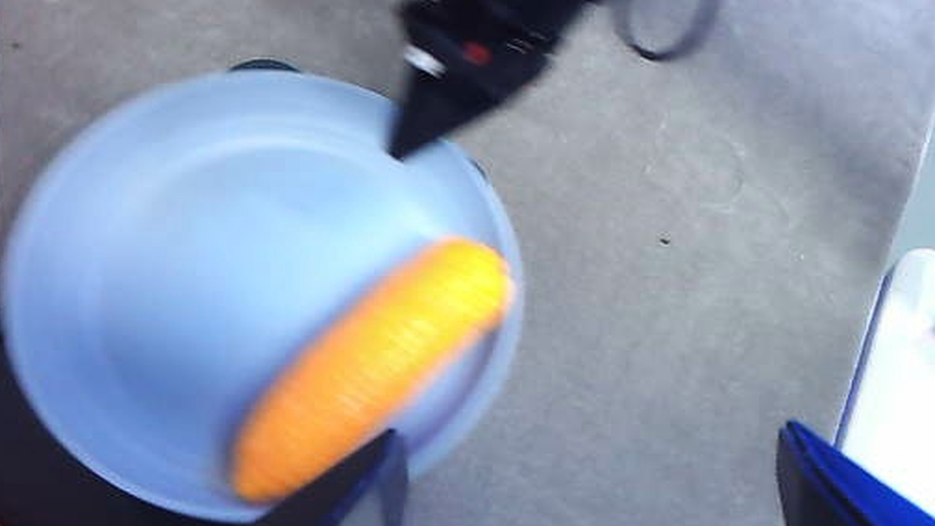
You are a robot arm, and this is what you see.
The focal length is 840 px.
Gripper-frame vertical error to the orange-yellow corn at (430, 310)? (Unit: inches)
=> Go 3.4 in down.
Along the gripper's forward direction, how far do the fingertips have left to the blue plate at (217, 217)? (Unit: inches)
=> 10.3 in from the fingertips.
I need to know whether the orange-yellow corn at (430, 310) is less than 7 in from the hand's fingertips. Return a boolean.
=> False
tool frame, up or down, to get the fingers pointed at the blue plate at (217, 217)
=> You'd move down.
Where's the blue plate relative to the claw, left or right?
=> Left, as far as I can tell.
